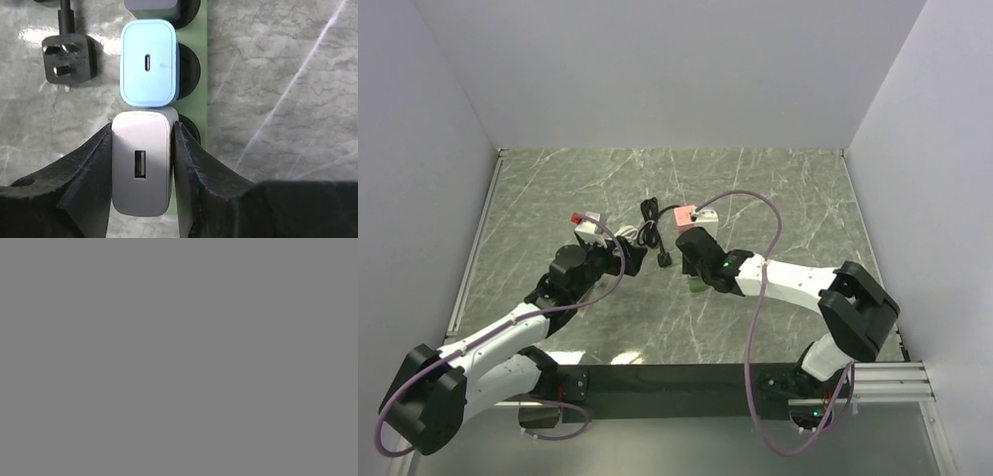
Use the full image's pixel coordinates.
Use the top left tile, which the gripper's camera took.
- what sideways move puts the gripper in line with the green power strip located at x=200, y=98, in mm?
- right 34 mm
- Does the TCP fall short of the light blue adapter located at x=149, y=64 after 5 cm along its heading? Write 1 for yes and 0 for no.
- 0
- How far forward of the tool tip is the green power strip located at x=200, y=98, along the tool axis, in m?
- approximately 0.035 m
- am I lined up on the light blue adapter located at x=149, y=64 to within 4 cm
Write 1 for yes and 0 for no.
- 1
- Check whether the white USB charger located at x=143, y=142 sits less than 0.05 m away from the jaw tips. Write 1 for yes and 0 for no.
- 1
